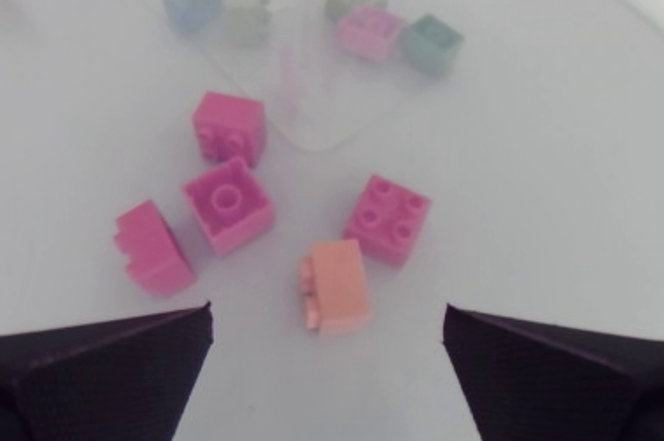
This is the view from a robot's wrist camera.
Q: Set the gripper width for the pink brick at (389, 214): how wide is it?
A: 1.2 in.
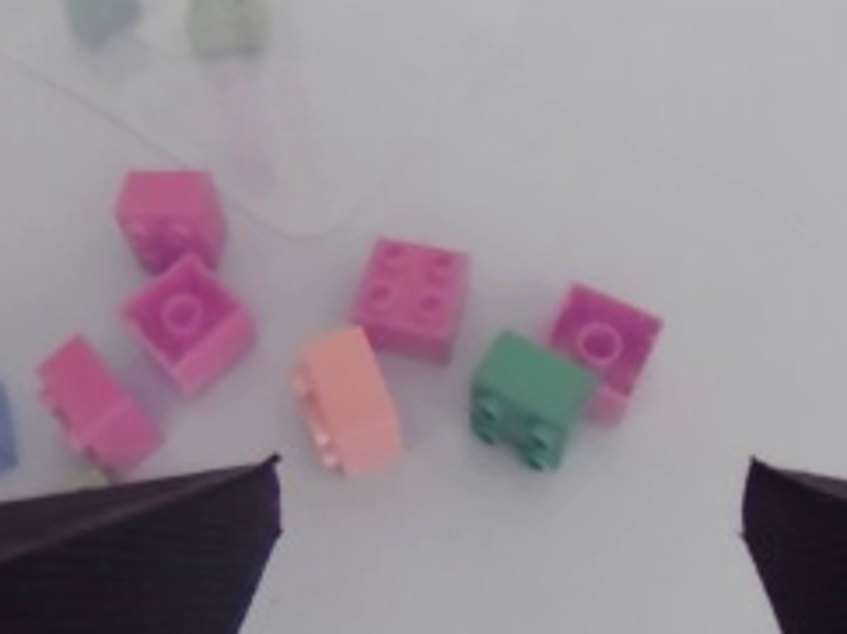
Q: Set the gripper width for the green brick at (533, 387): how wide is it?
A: 1.2 in.
